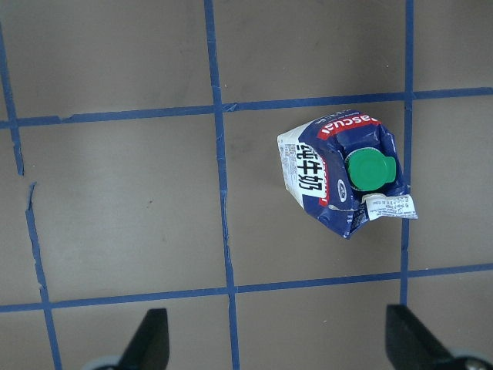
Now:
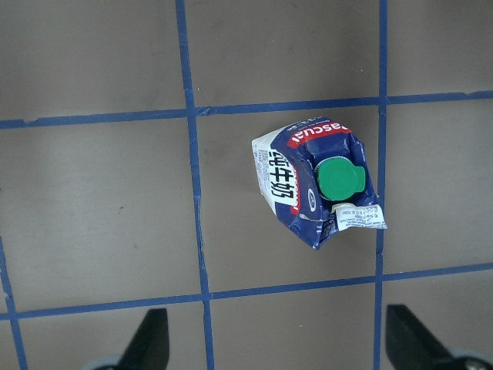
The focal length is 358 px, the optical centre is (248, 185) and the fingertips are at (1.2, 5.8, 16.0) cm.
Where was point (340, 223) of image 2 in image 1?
[371, 212]
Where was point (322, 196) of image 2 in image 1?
[352, 186]
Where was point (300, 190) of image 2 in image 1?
[329, 181]
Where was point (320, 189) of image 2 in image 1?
[351, 179]
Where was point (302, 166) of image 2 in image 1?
[332, 157]
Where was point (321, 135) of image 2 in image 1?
[351, 126]
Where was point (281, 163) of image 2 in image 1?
[309, 156]
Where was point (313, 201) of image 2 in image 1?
[343, 191]
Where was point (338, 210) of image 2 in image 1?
[368, 201]
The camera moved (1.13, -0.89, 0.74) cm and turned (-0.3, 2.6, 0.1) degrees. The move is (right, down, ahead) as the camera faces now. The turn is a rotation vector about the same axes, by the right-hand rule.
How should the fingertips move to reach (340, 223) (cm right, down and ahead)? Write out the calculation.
Same point in image 1: (371, 212)
Lens distortion: small
Corrected for the turn = (371, 212) rotated by (0.3, -2.6, -0.1) degrees = (353, 210)
Parallax in x = 353 - 340 = 13 px
Pixels from centre = 353 - 248 = 105 px
Depth = (focal length · move right - pixels from centre · move ahead) / parallax = (358 · 1.13 - 105 · 0.74) / 13 = (404.54 - 77.7) / 13 = 326.84 / 13 = 25.1 cm
Right of the camera = (x - centre x) · depth / focal length = (340 - 248) · 25.1 / 358 = 6.5 cm
Down from the camera = (y - centre y) · depth / focal length = (223 - 185) · 25.1 / 358 = 2.7 cm
From the fingertips = (right, down, depth) - fingertips = (6.5, 2.7, 25.1) - (1.2, 5.8, 16.0) = (5.3, -3.1, 9.1) cm
Would closing now pinch that exact spot? no
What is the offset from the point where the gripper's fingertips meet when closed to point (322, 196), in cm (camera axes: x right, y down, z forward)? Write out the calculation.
Same point in image 1: (352, 186)
Lens distortion: small
Corrected for the turn = (352, 186) rotated by (0.3, -2.6, -0.1) degrees = (335, 184)
Parallax in x = 335 - 322 = 13 px
Pixels from centre = 335 - 248 = 87 px
Depth = (focal length · move right - pixels from centre · move ahead) / parallax = (358 · 1.13 - 87 · 0.74) / 13 = (404.54 - 64.38) / 13 = 340.16 / 13 = 26.2 cm
Right of the camera = (x - centre x) · depth / focal length = (322 - 248) · 26.2 / 358 = 5.4 cm
Down from the camera = (y - centre y) · depth / focal length = (196 - 185) · 26.2 / 358 = 0.8 cm
From the fingertips = (right, down, depth) - fingertips = (5.4, 0.8, 26.2) - (1.2, 5.8, 16.0) = (4.2, -5.0, 10.2) cm
Would closing now pinch that exact spot? no
